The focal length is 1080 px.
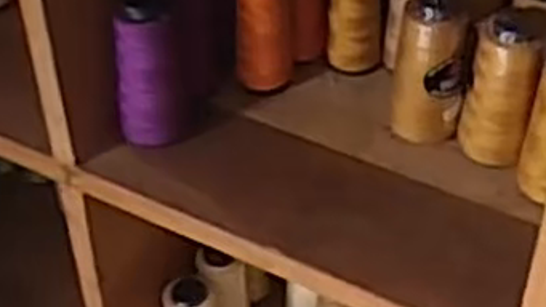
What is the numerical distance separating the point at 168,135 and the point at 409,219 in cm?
17.9

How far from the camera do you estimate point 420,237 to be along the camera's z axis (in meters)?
0.695

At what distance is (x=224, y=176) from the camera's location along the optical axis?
758 millimetres

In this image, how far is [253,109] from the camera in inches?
31.68

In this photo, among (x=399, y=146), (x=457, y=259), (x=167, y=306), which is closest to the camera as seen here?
(x=457, y=259)

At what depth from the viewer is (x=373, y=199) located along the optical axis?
734 millimetres

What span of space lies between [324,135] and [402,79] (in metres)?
0.080

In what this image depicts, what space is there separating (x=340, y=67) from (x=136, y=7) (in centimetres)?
18.1

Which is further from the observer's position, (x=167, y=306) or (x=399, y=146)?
(x=167, y=306)

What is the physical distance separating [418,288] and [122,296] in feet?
1.310

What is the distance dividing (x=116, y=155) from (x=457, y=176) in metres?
0.237

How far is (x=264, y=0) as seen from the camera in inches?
29.56

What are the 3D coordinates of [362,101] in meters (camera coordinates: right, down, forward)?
(0.067, -0.039, 0.798)

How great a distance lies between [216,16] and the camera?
77.5 centimetres

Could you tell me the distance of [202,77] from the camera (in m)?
0.782

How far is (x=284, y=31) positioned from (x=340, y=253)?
17.9 centimetres

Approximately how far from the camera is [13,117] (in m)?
0.809

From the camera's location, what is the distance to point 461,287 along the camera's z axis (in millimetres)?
655

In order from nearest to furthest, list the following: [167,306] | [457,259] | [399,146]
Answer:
[457,259] → [399,146] → [167,306]

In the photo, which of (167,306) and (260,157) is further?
(167,306)

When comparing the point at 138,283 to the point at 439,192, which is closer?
the point at 439,192

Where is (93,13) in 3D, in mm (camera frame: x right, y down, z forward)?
(-115, -90, 691)

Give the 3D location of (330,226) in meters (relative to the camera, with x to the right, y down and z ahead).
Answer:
(0.038, 0.048, 0.714)
